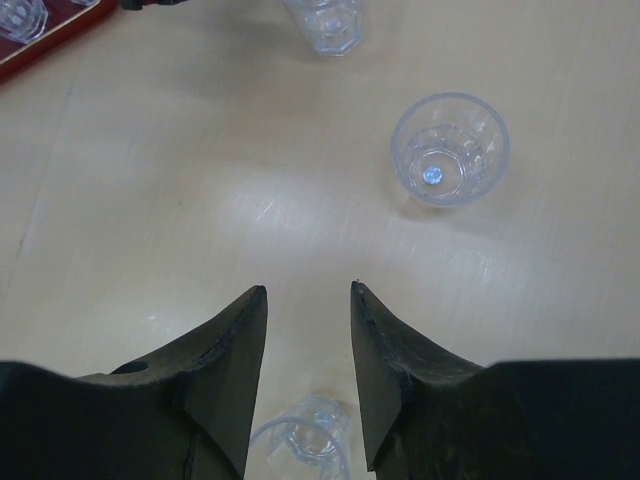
Next: pixel x=331, y=443 or pixel x=26, y=165, which is closer to the camera? Tell me briefly.
It looks like pixel x=331, y=443 is nearer.

Could you check if pixel x=460, y=164 is closer to the camera than 0.2 meters?
no

How far into the scene is pixel x=205, y=119, counting from the camera? Tell me briefly.
0.324 meters from the camera.

How far away does pixel x=535, y=141 sit from the point where this was shot? Tell me briefly.
Close to 0.277 meters.

